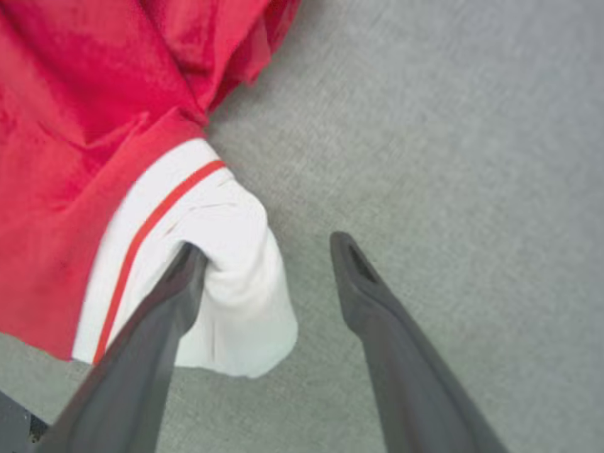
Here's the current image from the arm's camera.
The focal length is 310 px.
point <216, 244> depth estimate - 100 mm
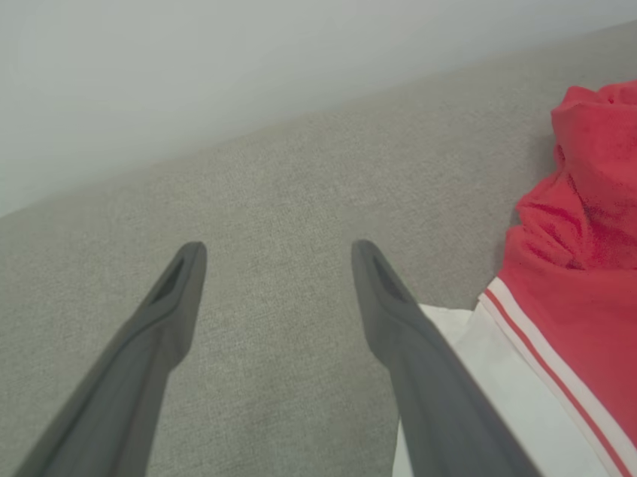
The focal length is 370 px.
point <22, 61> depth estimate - 436 mm
